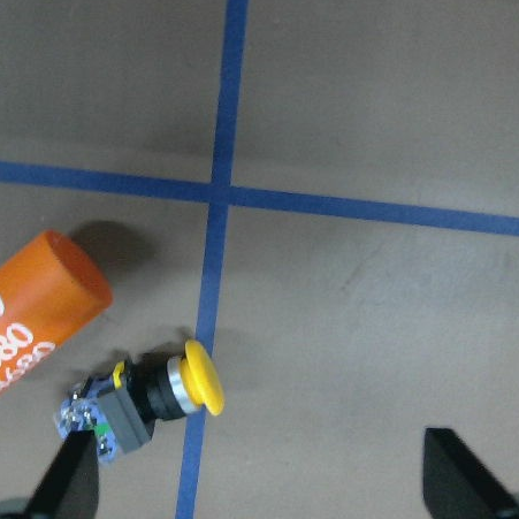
[request] side-to-side offset of the orange cylinder at <17, 314> from fingertips
I need it in centimeters.
[reply] left 9.8
[request] In the end effector frame, what up/down move lines me up with the orange cylinder at <17, 314>? I need it in centimeters.
[reply] up 2.2
[request] how much further forward from the gripper tips to the orange cylinder at <17, 314>
I need it in centimeters. Just the number.
[reply] 6.5
